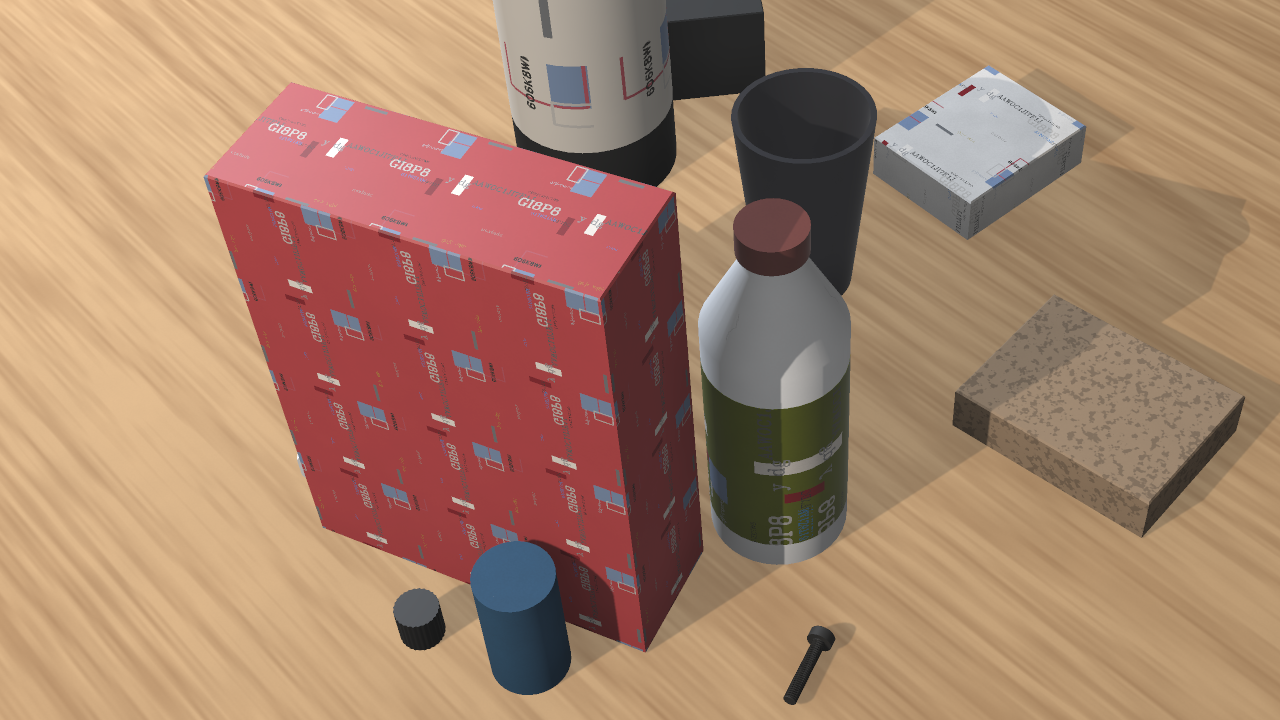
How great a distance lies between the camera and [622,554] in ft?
2.40

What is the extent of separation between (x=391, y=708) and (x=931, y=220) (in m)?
0.39

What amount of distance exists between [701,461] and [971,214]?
0.20m

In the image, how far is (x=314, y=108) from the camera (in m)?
0.70

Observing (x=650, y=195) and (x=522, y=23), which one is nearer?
(x=650, y=195)

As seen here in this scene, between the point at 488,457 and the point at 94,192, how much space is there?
0.40 meters

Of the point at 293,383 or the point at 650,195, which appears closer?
the point at 650,195

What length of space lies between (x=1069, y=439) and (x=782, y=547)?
0.14 m

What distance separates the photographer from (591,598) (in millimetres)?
771

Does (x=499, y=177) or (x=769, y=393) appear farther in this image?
(x=769, y=393)

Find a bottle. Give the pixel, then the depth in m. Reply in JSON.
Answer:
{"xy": [776, 391], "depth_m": 0.721}

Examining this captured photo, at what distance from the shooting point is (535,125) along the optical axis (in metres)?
0.94

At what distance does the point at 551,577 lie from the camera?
0.74m

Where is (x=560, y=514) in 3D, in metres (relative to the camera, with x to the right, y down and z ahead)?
(-0.032, 0.063, 0.733)

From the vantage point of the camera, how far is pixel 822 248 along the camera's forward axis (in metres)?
0.88

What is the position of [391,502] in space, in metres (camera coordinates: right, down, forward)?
(-0.109, 0.063, 0.792)

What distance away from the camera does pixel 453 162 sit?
0.67m

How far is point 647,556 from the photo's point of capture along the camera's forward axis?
74.6cm
